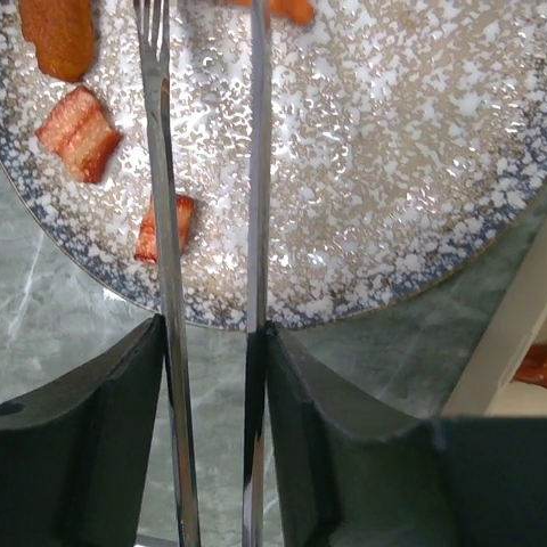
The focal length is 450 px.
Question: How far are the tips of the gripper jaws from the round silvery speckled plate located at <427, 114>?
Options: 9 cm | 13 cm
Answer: 13 cm

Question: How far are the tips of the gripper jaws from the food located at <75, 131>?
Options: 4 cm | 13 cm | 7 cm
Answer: 13 cm

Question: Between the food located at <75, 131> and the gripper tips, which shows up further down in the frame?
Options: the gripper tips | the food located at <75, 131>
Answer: the gripper tips

